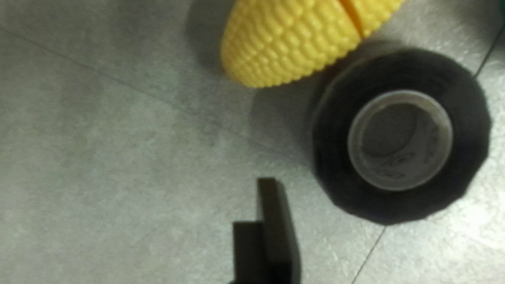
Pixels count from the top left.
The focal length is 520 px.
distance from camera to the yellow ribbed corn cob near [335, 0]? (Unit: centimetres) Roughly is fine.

around 14 cm

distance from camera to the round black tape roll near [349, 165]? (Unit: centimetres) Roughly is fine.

around 16 cm

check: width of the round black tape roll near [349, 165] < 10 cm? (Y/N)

Y

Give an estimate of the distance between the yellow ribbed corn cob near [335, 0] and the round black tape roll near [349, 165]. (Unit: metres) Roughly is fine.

around 0.05 m

